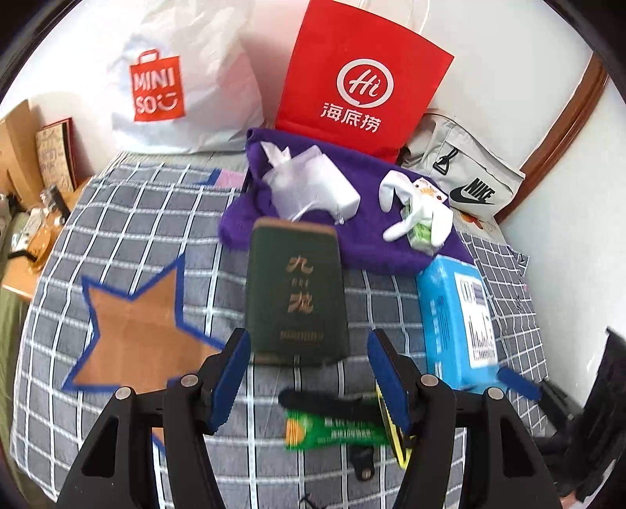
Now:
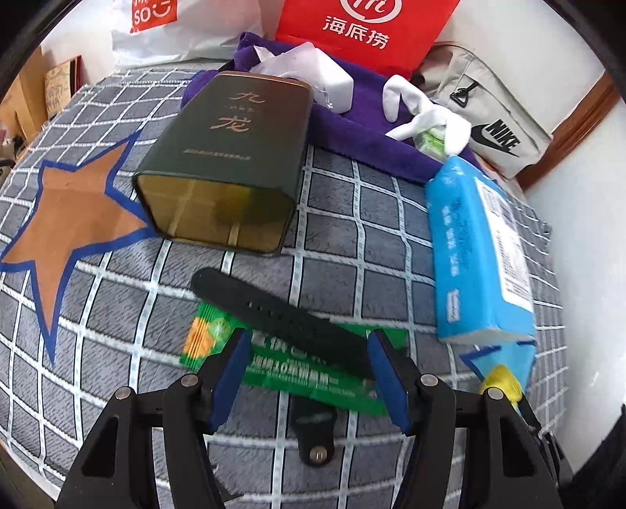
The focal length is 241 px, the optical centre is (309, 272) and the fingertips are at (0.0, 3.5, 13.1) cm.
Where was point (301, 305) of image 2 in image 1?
[346, 392]
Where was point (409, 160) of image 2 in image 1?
[405, 265]
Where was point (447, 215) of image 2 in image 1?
[433, 307]
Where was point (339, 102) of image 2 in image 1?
[348, 215]
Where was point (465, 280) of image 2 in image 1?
[446, 357]
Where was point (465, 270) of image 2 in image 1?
[445, 350]
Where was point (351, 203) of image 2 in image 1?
[366, 311]
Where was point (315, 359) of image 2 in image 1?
[359, 423]
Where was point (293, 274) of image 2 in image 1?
[338, 375]
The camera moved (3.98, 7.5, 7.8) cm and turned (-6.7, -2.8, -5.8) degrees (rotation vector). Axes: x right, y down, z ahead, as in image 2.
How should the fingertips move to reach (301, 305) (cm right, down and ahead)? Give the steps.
In image 1: (346, 392)
Lens distortion: too large to triangulate
Depth ≈ 14.2 cm
Right of the camera = (x - centre x) * depth / focal length = (301 - 309) * 14.2 / 241 = -0.5 cm
Down from the camera = (y - centre y) * depth / focal length = (305 - 272) * 14.2 / 241 = 1.9 cm
From the fingertips = (right, down, depth) - fingertips = (-0.5, 1.9, 14.2) - (0.0, 3.5, 13.1) = (-0.5, -1.6, 1.1) cm
Would the fingertips close on that exact spot? no
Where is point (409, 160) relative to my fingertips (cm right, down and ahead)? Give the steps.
In image 1: (405, 265)
Lens distortion: too large to triangulate
Depth ≈ 19.0 cm
Right of the camera ≈ 9.2 cm
Down from the camera ≈ -10.2 cm
From the fingertips = (right, down, depth) - fingertips = (9.2, -10.2, 19.0) - (0.0, 3.5, 13.1) = (9.2, -13.7, 5.9) cm
Would the fingertips close on that exact spot? no
